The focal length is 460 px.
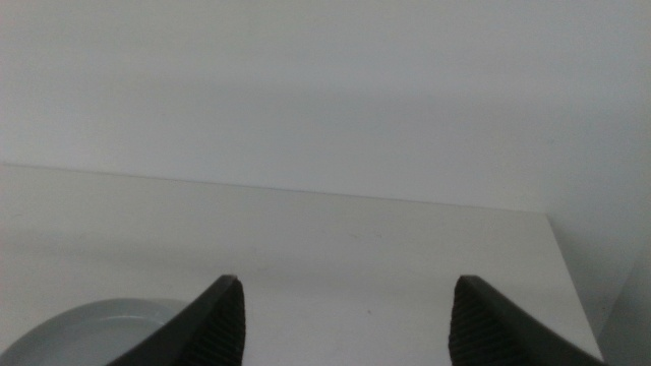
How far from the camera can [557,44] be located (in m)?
0.54

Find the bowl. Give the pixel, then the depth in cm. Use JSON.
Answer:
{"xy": [97, 330], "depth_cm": 46.4}

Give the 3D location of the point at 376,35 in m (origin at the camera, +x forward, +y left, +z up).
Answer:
(0.559, -0.062, 0.178)

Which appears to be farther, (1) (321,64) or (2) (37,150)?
(2) (37,150)

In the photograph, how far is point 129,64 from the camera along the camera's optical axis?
628mm

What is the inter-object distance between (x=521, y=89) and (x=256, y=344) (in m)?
0.43

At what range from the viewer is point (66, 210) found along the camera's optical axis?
0.62 metres

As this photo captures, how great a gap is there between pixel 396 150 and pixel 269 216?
0.20 m

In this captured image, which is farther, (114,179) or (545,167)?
(114,179)

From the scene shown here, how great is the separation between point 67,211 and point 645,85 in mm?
743

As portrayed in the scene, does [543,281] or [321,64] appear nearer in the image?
[543,281]

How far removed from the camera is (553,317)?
491 mm

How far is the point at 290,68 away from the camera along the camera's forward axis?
596 mm

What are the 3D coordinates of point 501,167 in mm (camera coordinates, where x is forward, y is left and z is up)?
(625, -238, 20)

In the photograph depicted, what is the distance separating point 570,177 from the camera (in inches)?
24.28

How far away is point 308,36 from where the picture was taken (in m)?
0.57

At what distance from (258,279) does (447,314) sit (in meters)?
0.21

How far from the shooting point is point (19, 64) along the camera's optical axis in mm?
654
